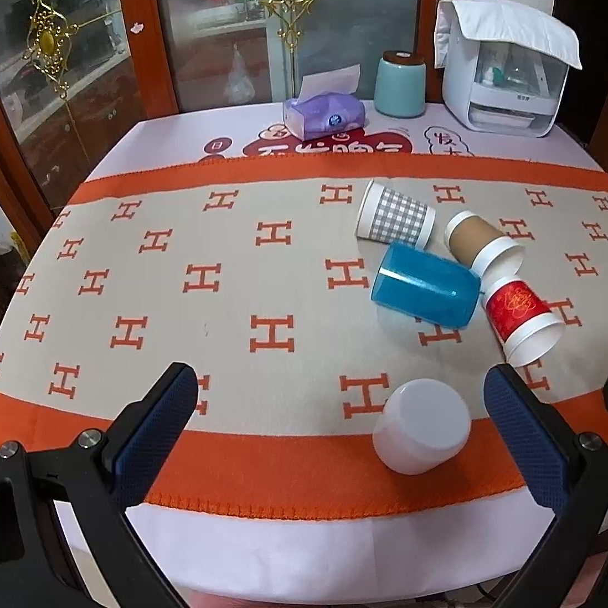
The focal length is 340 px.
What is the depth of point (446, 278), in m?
0.322
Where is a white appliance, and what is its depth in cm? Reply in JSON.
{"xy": [505, 56], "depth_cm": 52.8}
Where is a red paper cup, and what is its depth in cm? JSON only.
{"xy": [524, 323], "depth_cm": 28.0}
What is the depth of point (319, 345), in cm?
33.5
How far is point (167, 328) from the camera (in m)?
0.343
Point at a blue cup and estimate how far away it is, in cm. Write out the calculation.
Position in the image: (416, 283)
Endpoints: (378, 269), (476, 304)
Apparent span = sqrt((476 - 378)**2 + (304 - 269)**2) = 104 px
True span ~ 10.2 cm
Depth = focal length * true span / apparent span = 340 * 10.2 / 104 = 33.3 cm
